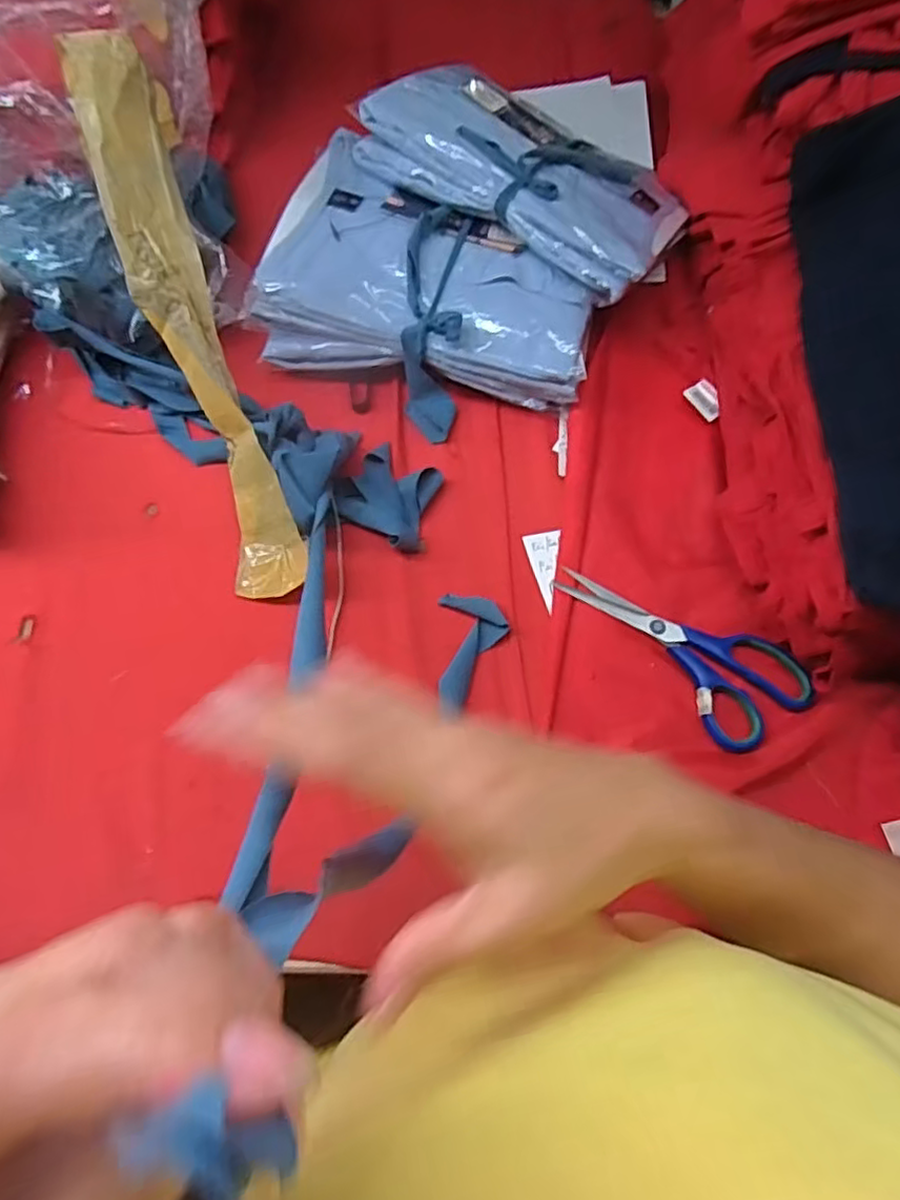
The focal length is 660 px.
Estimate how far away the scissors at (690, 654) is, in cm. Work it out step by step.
Edges: (563, 568), (752, 752)
Physical size across the view: about 18.7 cm
Size in the image = sqrt((752 - 563)^2 + (752 - 568)^2) = 264 px
Depth = focal length * physical size / size in the image = 660 * 18.7 / 264 = 46.8 cm
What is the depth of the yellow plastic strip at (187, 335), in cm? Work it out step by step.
Edges: (89, 31), (279, 600)
Physical size across the view: about 41.3 cm
Size in the image = sqrt((279 - 89)^2 + (600 - 31)^2) = 600 px
Depth = focal length * physical size / size in the image = 660 * 41.3 / 600 = 45.4 cm
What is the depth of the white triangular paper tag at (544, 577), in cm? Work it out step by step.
Edges: (558, 530), (550, 615)
Physical size across the view: about 6.5 cm
Size in the image = sqrt((558 - 550)^2 + (615 - 530)^2) = 85 px
Depth = focal length * physical size / size in the image = 660 * 6.5 / 85 = 50.5 cm
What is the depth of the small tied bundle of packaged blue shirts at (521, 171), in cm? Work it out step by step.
Edges: (369, 93), (661, 260)
Physical size across the view: about 28.8 cm
Size in the image = sqrt((661 - 369)^2 + (260 - 93)^2) = 336 px
Depth = focal length * physical size / size in the image = 660 * 28.8 / 336 = 56.6 cm
